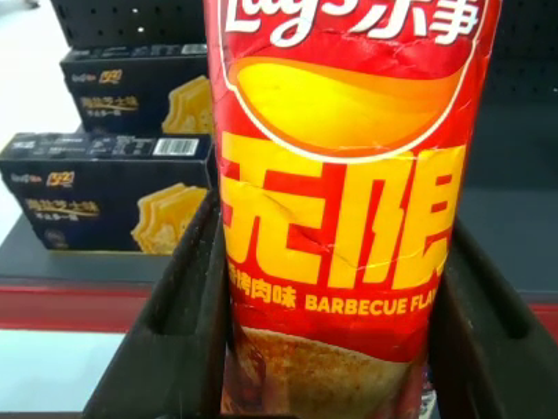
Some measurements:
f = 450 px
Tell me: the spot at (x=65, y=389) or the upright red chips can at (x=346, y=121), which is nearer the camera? Should be the upright red chips can at (x=346, y=121).
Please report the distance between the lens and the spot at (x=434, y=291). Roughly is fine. The camera is 0.08 metres from the spot at (x=434, y=291).
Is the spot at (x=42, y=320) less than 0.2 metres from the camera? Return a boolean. false
